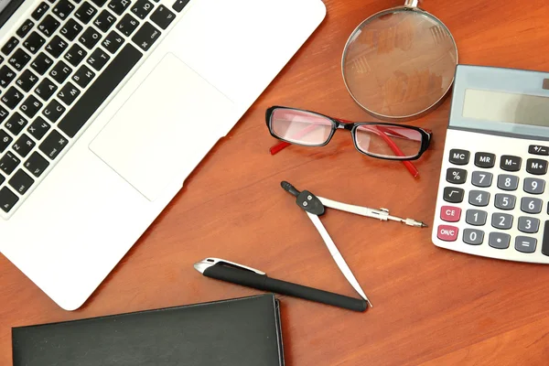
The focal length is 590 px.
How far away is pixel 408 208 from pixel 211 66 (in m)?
0.27

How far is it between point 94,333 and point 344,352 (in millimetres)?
259

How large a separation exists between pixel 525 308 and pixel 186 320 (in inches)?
13.5

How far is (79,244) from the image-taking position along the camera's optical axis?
2.10 ft

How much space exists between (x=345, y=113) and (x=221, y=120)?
5.4 inches

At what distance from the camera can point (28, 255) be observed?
644 millimetres

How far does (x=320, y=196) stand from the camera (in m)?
0.64

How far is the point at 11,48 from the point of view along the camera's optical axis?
66 centimetres

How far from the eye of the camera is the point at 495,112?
0.60 m

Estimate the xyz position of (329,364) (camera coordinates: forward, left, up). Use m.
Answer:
(0.61, -0.06, -0.19)

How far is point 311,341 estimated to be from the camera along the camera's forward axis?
2.02ft

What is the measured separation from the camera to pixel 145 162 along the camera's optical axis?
2.12 feet

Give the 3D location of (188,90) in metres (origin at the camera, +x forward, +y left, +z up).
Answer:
(0.66, 0.10, 0.10)

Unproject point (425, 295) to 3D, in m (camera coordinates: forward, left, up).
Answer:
(0.60, -0.16, -0.12)

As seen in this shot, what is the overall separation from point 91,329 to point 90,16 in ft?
1.13

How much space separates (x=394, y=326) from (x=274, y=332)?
0.41ft

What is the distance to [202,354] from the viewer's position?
0.59 metres

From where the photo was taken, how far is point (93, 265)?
0.64 meters
